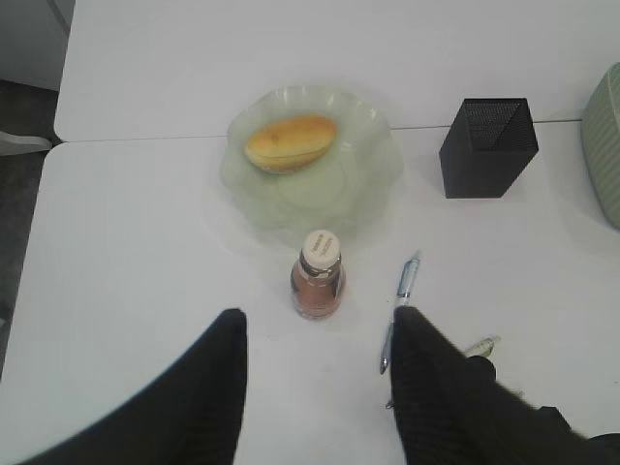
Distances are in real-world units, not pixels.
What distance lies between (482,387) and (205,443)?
0.157 ft

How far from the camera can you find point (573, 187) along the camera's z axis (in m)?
0.613

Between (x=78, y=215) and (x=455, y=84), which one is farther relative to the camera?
(x=455, y=84)

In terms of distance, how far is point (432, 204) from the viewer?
0.602m

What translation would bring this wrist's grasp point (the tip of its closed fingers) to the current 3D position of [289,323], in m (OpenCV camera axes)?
(-0.027, 0.088, 0.418)

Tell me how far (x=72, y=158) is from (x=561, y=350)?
636 mm

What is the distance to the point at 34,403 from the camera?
0.503 m

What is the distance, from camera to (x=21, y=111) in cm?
150.5

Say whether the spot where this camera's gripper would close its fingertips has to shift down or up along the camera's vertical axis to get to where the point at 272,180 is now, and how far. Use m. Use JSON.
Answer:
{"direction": "up", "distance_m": 0.078}

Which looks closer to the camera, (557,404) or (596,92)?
(557,404)

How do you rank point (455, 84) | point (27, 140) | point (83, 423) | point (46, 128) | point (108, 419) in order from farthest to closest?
1. point (46, 128)
2. point (27, 140)
3. point (455, 84)
4. point (83, 423)
5. point (108, 419)

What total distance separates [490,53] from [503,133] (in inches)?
6.99

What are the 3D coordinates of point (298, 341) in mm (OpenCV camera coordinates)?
(-13, 138, 530)

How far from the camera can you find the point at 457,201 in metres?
0.604

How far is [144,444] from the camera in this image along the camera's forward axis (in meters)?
0.066

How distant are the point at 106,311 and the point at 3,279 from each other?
3.084 feet

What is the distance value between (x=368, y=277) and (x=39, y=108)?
4.535ft

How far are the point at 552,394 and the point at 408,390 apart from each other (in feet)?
1.621

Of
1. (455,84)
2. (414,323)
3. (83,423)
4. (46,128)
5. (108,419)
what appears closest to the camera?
(108,419)

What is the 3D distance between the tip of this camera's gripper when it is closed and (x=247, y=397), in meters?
0.422

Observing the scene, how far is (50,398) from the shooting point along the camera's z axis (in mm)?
505

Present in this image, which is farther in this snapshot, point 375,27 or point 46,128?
point 46,128

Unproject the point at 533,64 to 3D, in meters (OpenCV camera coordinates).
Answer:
(0.322, -0.220, 0.695)

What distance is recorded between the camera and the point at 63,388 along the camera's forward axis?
0.509m

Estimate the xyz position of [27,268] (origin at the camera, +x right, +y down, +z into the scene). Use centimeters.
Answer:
(-33.2, 6.1, 56.4)

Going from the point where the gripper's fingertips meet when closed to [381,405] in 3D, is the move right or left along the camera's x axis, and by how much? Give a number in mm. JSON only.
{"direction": "right", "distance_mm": 72}

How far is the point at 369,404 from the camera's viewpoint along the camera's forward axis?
1.651 ft
